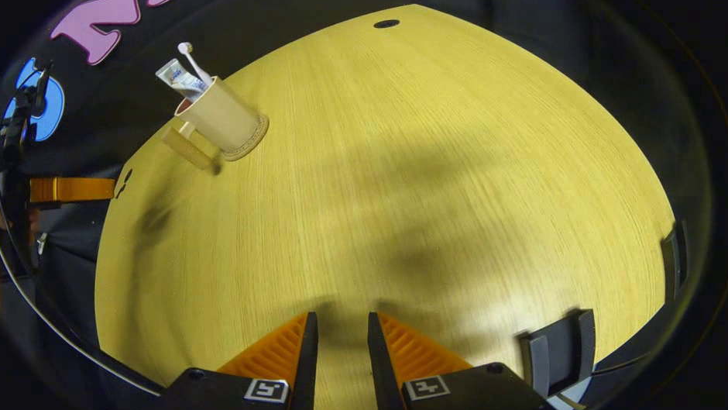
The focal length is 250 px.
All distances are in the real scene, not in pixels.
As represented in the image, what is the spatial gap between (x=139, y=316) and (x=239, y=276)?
267mm

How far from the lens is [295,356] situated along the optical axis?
0.09 meters

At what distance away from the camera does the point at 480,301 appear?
0.473ft

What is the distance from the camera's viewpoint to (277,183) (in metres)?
0.25

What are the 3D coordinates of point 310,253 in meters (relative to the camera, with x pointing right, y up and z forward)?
(-0.044, -0.046, 0.202)

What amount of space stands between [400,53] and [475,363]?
16.07 inches

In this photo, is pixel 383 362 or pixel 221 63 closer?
pixel 383 362

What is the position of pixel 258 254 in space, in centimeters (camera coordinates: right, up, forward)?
(-10.0, -5.4, 21.8)

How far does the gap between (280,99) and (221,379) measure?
38.8 centimetres

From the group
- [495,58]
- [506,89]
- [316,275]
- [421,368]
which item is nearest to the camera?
[421,368]

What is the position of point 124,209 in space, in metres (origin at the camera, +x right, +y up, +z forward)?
(-0.597, -0.010, 0.405)

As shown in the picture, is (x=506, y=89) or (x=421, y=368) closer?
(x=421, y=368)

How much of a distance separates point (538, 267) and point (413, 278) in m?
0.10

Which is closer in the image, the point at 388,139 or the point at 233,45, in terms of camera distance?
the point at 388,139

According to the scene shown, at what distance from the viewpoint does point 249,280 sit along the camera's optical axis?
208mm

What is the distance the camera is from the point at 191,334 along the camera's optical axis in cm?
19.6

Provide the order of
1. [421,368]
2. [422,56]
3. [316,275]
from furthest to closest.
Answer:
1. [422,56]
2. [316,275]
3. [421,368]

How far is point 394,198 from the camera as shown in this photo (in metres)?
0.20

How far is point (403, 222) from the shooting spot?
19.0 centimetres

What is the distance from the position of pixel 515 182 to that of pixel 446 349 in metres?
0.15

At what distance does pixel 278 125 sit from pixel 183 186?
198 millimetres

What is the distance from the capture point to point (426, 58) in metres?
0.28

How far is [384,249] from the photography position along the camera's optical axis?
184 millimetres
